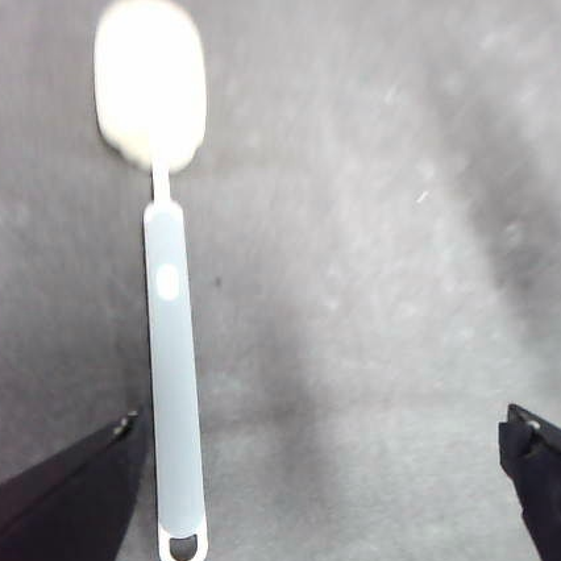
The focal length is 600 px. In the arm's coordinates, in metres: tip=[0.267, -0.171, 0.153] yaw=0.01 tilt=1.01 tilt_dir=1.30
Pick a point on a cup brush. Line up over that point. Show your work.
Cup brush: pixel (169, 332)
Where the gripper would land: (184, 554)
Offset right in the picture ≈ -0.023 m
Offset up in the picture ≈ 0.086 m
Picture right, in the arm's axes = (cos(yaw), sin(yaw)) = (cos(0.01), sin(0.01)) = (1.000, 0.010)
Picture up, in the arm's axes = (-sin(yaw), cos(yaw)) = (-0.010, 1.000)
Move = offset right × picture right + offset up × picture up = -0.023 × (1.000, 0.010) + 0.086 × (-0.010, 1.000) = (-0.024, 0.086) m
New position = tip + move = (0.267, -0.171) + (-0.024, 0.086) = (0.243, -0.085) m
Length of the move = √((-0.024)² + 0.086²) = 0.089 m
Lined up already (within 0.02 m)? 0.089 ≥ 0.02, so no
